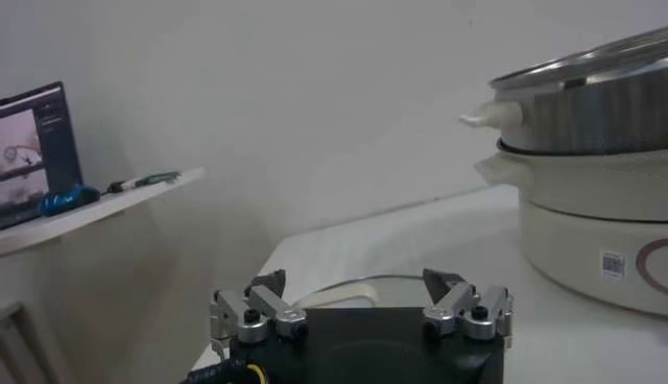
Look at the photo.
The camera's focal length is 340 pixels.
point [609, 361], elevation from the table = 0.0 centimeters
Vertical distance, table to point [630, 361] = 0.0 centimeters
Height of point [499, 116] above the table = 18.8 centimeters
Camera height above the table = 23.4 centimeters
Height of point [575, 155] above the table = 14.8 centimeters
